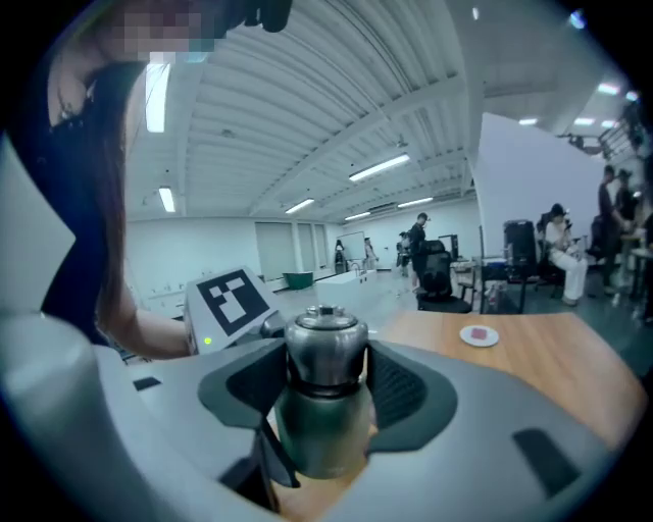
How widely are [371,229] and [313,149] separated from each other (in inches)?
134.49

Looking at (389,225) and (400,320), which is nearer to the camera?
(400,320)

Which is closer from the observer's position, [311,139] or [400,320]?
[400,320]

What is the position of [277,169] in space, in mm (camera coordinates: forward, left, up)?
(2702, 1005, 1861)

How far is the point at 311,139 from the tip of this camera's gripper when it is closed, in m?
2.826

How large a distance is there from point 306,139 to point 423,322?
2.769 metres

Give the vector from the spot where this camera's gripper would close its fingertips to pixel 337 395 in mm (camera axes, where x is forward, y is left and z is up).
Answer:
(-31, -13, -25)

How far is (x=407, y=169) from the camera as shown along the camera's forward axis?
3055 mm

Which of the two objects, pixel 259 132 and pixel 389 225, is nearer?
pixel 259 132

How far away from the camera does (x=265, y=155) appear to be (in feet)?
7.244

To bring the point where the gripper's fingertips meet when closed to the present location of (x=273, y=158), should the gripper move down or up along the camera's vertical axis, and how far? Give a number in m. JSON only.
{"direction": "up", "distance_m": 1.921}

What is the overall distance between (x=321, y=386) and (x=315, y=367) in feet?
0.048

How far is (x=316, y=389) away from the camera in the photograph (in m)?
0.076

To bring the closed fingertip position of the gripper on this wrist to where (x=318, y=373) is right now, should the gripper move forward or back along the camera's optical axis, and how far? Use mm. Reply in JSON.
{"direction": "back", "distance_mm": 31}

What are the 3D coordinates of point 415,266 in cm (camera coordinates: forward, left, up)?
(185.2, -114.6, -4.0)

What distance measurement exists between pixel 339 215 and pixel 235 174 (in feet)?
11.542

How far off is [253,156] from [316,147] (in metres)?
1.088

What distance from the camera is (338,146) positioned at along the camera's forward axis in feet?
6.717

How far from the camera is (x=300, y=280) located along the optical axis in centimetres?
500.4

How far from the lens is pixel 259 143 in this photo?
1897mm

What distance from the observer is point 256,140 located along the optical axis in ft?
5.949

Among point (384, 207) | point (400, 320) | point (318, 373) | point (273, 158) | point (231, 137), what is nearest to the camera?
point (318, 373)

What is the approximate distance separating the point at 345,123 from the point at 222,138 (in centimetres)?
177.6

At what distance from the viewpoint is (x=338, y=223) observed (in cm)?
539.0

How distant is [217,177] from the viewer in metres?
2.392

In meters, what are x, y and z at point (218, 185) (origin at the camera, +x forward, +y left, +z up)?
(2.629, 2.276, 1.645)

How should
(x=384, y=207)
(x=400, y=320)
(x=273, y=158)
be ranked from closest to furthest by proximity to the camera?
(x=400, y=320), (x=273, y=158), (x=384, y=207)
